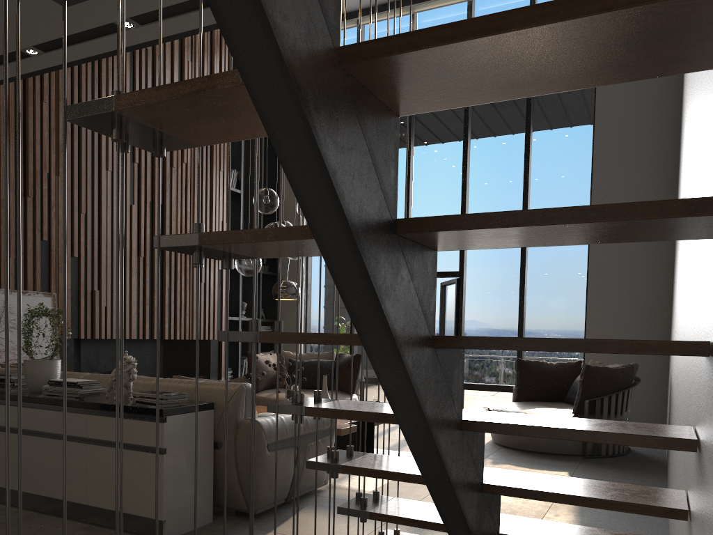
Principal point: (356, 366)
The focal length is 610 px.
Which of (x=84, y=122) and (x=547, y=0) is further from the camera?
(x=547, y=0)

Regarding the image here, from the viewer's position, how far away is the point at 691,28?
81 cm

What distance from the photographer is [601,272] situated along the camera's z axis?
7647 millimetres

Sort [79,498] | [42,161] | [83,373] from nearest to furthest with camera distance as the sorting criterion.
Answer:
[79,498]
[83,373]
[42,161]

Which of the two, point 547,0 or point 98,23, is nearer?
point 98,23

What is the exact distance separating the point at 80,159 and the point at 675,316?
5796 mm

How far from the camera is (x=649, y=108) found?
7.35 m

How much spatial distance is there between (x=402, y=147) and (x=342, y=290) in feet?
28.1

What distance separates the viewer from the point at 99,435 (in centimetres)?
338

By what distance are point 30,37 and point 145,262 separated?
3.96 m

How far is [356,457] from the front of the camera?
220 centimetres

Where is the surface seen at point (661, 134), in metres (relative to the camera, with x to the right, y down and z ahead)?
(3.66, -2.79, 7.30)

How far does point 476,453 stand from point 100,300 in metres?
5.78

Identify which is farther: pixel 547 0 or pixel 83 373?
pixel 547 0

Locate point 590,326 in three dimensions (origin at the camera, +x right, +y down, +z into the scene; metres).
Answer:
(2.96, -0.51, 7.73)

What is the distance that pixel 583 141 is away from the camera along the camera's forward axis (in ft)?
26.0

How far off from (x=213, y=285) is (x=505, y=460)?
182 inches

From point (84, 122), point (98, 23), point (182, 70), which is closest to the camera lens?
point (84, 122)

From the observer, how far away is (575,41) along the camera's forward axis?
0.85 m

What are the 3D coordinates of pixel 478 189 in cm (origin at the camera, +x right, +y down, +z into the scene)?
(172, -249, 858)

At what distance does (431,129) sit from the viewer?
886 cm

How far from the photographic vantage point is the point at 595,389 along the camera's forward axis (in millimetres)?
5763

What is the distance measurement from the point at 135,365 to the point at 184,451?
0.63 m
